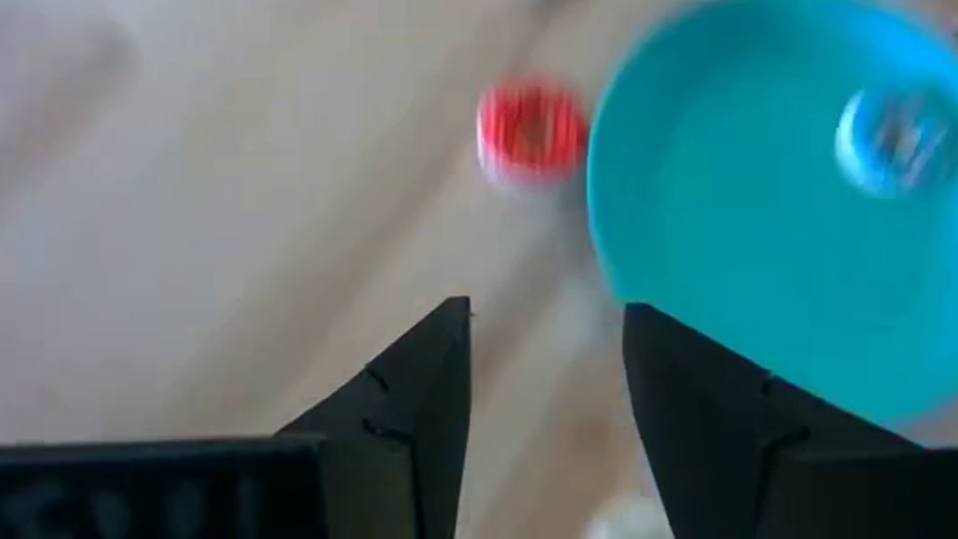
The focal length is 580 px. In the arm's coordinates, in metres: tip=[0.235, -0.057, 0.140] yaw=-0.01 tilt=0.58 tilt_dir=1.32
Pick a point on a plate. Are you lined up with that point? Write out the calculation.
Plate: pixel (811, 204)
Where the gripper would land: (472, 340)
Offset right in the picture ≈ 0.173 m
Offset up in the picture ≈ 0.068 m
Picture right, in the arm's axes = (cos(yaw), sin(yaw)) = (cos(-0.01), sin(-0.01)) = (1.000, -0.010)
Picture up, in the arm's axes = (-sin(yaw), cos(yaw)) = (0.010, 1.000)
Move = offset right · picture right + offset up · picture up = 0.173 · (1.000, -0.010) + 0.068 · (0.010, 1.000) = (0.174, 0.066) m
Goal = tip + move = (0.235, -0.057) + (0.174, 0.066) = (0.409, 0.009) m
Distance to move = √(0.174² + 0.066²) = 0.186 m
Lined up (within 0.02 m)? 0.186 ≥ 0.02, so no
